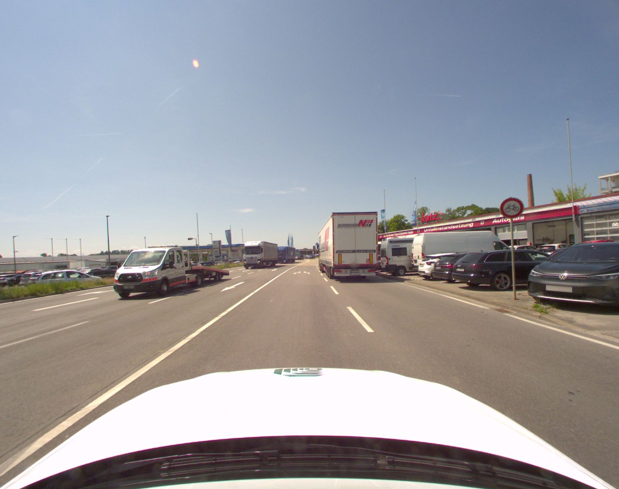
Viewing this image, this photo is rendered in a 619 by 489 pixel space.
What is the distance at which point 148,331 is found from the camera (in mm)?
6097

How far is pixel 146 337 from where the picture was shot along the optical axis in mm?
5596

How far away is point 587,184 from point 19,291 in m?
61.5

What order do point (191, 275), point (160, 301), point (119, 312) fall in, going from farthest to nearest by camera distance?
point (191, 275), point (160, 301), point (119, 312)

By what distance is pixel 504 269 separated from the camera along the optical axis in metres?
10.9

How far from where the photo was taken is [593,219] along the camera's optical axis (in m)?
26.4

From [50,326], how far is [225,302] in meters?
4.65

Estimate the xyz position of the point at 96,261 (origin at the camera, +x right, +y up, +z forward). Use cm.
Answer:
(-5346, -412, 7124)

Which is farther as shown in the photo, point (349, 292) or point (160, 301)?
point (349, 292)

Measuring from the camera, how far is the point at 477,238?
18.8 metres

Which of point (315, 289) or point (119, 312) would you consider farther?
point (315, 289)

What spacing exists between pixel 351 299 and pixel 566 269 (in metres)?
5.81

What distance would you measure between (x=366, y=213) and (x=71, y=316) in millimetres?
13559

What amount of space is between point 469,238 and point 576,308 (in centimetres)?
1157

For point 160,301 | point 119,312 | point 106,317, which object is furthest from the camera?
point 160,301

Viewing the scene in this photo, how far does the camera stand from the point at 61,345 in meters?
5.19

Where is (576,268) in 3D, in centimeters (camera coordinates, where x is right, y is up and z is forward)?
(659, -60, 770)

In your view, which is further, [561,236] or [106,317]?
[561,236]

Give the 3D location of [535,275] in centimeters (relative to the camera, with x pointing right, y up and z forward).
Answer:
(621, -85, 852)

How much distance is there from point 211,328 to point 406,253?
1745 centimetres

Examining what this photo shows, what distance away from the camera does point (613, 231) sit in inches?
1163

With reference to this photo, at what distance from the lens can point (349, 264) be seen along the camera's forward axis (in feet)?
53.8

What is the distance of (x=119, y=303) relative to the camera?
10.8 metres
